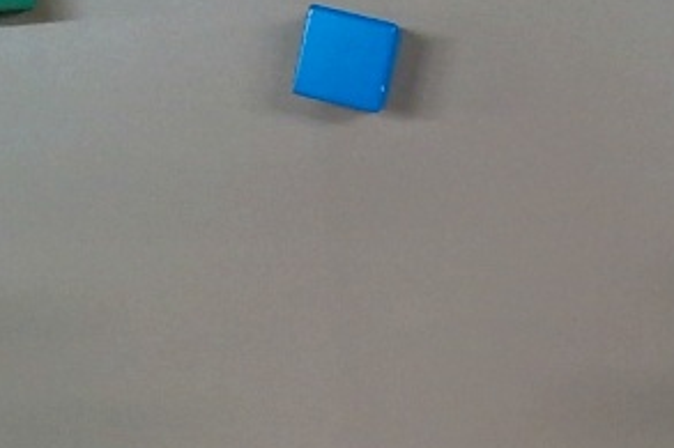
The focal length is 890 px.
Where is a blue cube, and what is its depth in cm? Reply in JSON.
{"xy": [346, 56], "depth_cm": 48.7}
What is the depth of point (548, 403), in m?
0.583
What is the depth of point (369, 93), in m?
0.493
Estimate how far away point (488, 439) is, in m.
0.591
